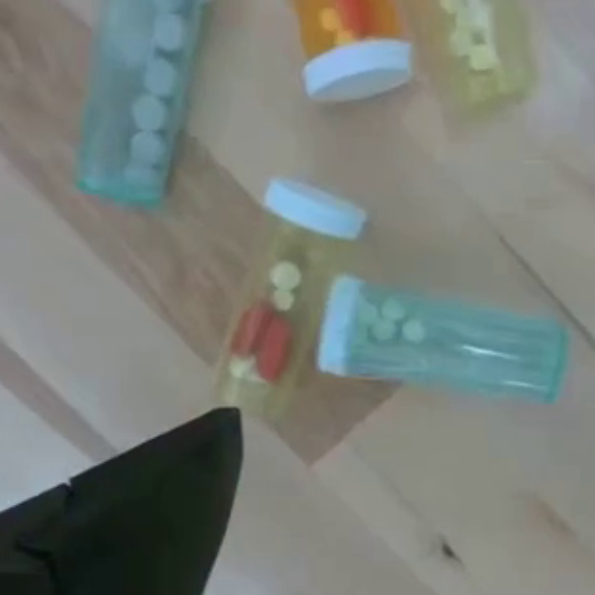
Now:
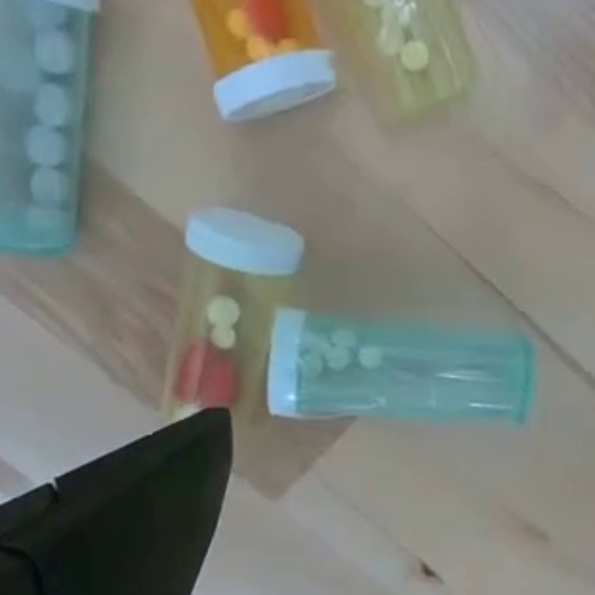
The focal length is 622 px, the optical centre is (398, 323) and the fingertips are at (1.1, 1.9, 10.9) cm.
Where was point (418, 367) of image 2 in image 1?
[460, 341]
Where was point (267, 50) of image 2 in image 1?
[354, 40]
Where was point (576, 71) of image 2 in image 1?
out of view
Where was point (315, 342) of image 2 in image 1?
[366, 311]
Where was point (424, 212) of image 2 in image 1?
[478, 199]
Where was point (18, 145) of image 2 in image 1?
[126, 111]
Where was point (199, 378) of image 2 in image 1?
[255, 338]
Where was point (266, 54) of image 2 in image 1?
[352, 41]
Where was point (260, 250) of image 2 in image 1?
[329, 213]
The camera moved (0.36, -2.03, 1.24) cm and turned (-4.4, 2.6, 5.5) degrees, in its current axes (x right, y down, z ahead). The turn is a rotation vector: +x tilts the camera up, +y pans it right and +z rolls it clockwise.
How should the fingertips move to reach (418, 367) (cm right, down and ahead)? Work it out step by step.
In image 1: (460, 341)
Lens distortion: small
With the camera's turn undone = (460, 341) rotated by (4.4, -2.6, -5.5) degrees = (431, 289)
Shift in y = 289 - 367 = -78 px
Pixels from centre = 289 - 323 = -34 px
Depth = (focal length * move down - pixels from centre * move ahead) / shift = (622 * (-2.03) - (-34) * 1.24) / (-78) = (-1262.66 - (-42.16)) / (-78) = -1220.5 / (-78) = 15.6 cm
Right of the camera = (x - centre x) * depth / focal length = (418 - 398) * 15.6 / 622 = 0.5 cm
Down from the camera = (y - centre y) * depth / focal length = (367 - 323) * 15.6 / 622 = 1.1 cm
From the fingertips = (right, down, depth) - fingertips = (0.5, 1.1, 15.6) - (1.1, 1.9, 10.9) = (-0.6, -0.8, 4.7) cm
Between the fingers? no
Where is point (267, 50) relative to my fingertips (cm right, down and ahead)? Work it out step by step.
In image 1: (354, 40)
Lens distortion: small
With the camera's turn undone = (354, 40) rotated by (4.4, -2.6, -5.5) degrees = (293, -14)
Shift in y = -14 - 50 = -64 px
Pixels from centre = -14 - 323 = -337 px
Depth = (focal length * move down - pixels from centre * move ahead) / shift = (622 * (-2.03) - (-337) * 1.24) / (-64) = (-1262.66 - (-417.88)) / (-64) = -844.78 / (-64) = 13.2 cm
Right of the camera = (x - centre x) * depth / focal length = (267 - 398) * 13.2 / 622 = -2.8 cm
Down from the camera = (y - centre y) * depth / focal length = (50 - 323) * 13.2 / 622 = -5.8 cm
From the fingertips = (right, down, depth) - fingertips = (-2.8, -5.8, 13.2) - (1.1, 1.9, 10.9) = (-3.9, -7.7, 2.3) cm
Between the fingers? no
